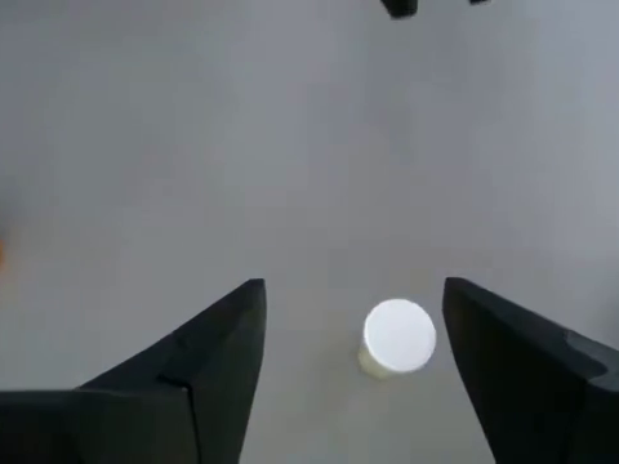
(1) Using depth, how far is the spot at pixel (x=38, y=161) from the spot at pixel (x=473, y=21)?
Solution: Straight line: 30.8 cm.
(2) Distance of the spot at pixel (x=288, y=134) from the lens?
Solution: The depth is 26.2 cm.
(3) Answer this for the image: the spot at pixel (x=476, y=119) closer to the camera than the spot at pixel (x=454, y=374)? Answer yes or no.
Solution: No
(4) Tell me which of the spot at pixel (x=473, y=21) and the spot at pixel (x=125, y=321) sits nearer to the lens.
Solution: Pretty sure it's the spot at pixel (x=125, y=321).
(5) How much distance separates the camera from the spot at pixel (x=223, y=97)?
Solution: Roughly 27.6 cm.
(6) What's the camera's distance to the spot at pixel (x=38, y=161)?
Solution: Its depth is about 26.0 cm.
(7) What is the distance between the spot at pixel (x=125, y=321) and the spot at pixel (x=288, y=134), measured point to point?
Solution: Looks like 14.1 cm.
